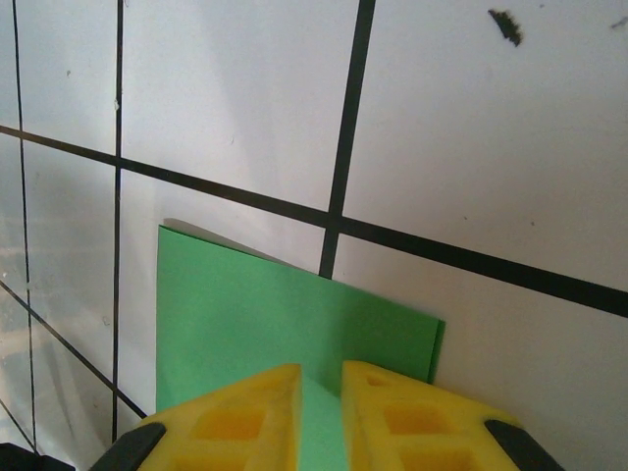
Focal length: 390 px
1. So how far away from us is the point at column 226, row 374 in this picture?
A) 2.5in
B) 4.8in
B
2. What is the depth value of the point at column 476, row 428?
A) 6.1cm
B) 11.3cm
A
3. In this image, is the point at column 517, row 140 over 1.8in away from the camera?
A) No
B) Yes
B
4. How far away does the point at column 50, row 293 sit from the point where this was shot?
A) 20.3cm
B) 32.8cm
A
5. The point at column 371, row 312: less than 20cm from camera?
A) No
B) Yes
B
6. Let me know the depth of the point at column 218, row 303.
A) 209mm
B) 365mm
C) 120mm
C
